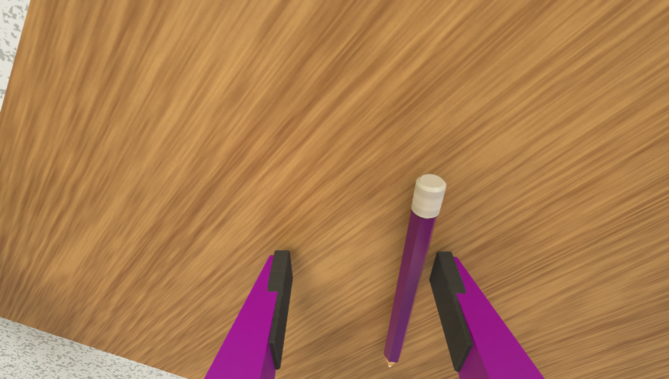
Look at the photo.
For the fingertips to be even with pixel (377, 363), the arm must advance 0.6 centimeters.
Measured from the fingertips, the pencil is 2.0 centimeters away.
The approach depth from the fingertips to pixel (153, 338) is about 0.6 centimeters.
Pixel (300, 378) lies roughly 11.7 centimeters from the fingertips.
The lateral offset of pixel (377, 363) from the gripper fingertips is 1.4 centimeters to the right.
